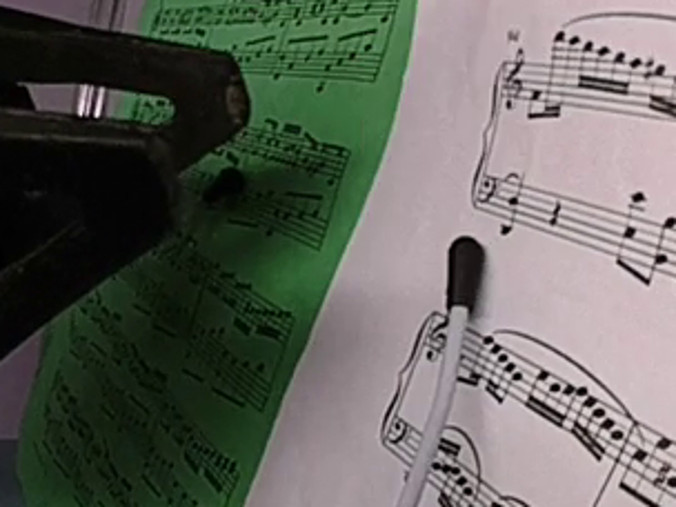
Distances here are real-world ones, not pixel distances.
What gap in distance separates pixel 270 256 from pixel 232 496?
5.8 centimetres

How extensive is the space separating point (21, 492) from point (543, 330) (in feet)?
0.892

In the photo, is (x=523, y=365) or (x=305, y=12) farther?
(x=305, y=12)

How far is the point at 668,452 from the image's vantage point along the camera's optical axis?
93 millimetres

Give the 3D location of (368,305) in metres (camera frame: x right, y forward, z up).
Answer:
(0.006, 0.147, -0.010)

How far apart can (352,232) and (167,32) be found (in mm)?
176

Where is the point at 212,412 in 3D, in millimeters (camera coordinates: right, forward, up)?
(-31, 185, -40)

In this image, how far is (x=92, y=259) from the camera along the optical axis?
0.371 feet

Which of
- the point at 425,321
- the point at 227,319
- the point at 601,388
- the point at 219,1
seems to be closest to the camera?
the point at 601,388

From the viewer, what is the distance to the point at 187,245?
0.223m

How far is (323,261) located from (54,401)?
19.1cm

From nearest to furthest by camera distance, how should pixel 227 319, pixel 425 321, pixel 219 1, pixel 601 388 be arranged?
pixel 601 388 < pixel 425 321 < pixel 227 319 < pixel 219 1

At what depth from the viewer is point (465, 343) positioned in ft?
0.411

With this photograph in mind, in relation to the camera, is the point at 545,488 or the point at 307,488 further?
the point at 307,488

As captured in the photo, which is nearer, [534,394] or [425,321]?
[534,394]

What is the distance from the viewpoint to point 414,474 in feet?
0.402

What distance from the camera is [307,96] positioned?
18.6 centimetres

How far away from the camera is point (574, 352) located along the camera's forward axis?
0.107 m

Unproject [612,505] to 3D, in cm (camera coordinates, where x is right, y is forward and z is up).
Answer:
(3.9, 9.7, -3.5)

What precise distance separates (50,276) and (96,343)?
16.8 cm

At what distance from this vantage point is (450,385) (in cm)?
12.0

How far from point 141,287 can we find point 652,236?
18.3 cm

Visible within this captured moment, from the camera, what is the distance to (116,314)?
0.854 feet
